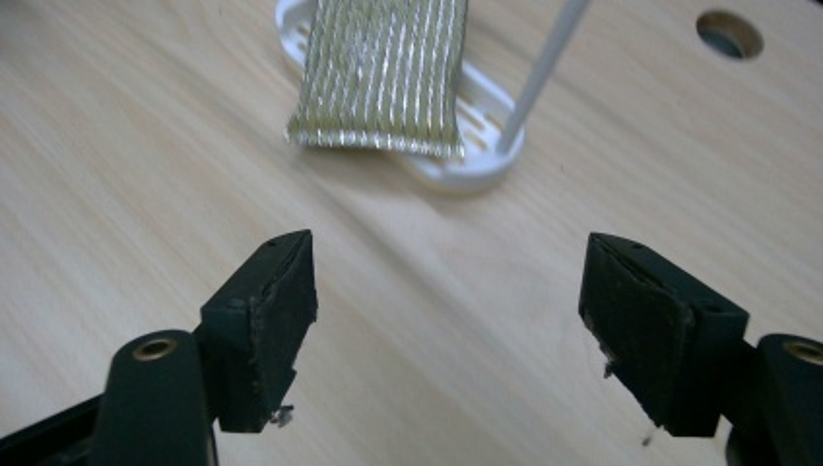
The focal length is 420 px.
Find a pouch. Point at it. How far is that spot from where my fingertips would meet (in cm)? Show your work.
Where the fingertips would meet: pixel (444, 257), depth ≈ 11.2 cm
Pouch: pixel (381, 72), depth ≈ 23.2 cm
Ahead = object depth - fingertip depth = 23.2 - 11.2 = 12.0 cm
Right of the fingertips ≈ -2.5 cm
Down from the fingertips ≈ -9.4 cm
Total distance = √(ahead² + right² + down²) = √(12.0² + (-2.5)² + (-9.4)²) = 15.4 cm
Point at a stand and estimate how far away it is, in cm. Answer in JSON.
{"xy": [474, 115], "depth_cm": 24.5}
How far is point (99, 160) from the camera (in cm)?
23.1
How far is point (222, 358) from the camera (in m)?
0.069
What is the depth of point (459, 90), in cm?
25.0
